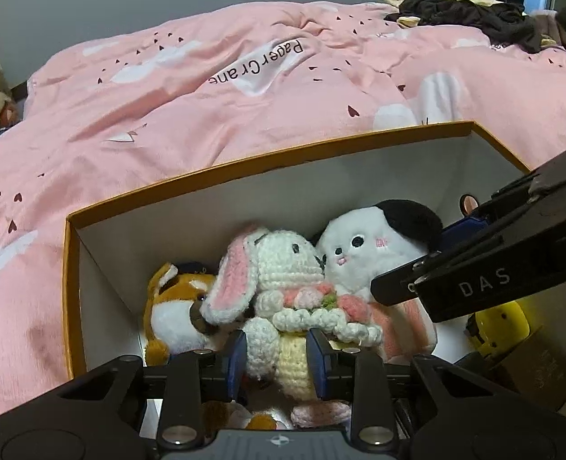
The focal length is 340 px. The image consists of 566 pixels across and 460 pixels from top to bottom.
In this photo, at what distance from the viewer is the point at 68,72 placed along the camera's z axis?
56.5 cm

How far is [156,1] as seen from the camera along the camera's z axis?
1.105 meters

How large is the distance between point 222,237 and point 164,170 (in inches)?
4.57

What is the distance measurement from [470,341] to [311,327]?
5.58 inches

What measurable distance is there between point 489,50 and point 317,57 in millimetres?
248

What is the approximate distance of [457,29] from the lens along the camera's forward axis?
54.9cm

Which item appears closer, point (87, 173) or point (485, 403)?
point (485, 403)

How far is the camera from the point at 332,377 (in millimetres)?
95

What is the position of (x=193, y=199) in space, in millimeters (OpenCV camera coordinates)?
(-43, -15, 157)

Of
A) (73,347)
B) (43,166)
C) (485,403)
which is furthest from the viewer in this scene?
(43,166)

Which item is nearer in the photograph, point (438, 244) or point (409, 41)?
point (438, 244)

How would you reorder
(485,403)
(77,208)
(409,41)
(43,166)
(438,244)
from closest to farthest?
(485,403) < (438,244) < (77,208) < (43,166) < (409,41)

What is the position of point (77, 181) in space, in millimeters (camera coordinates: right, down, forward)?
(-176, -45, 246)

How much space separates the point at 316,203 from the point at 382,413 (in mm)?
144

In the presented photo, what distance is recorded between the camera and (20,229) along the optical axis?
0.209m

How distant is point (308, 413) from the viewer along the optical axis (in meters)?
0.146

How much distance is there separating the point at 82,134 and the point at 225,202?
0.316 metres

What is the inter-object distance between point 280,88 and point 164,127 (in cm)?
14.3

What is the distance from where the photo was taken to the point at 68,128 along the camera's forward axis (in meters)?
0.370

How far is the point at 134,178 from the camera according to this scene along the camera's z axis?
25.7cm

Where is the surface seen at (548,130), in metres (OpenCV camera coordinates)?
(0.225, -0.091, 0.208)

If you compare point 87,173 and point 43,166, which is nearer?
point 87,173

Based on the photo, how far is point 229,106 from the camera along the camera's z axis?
1.274 feet
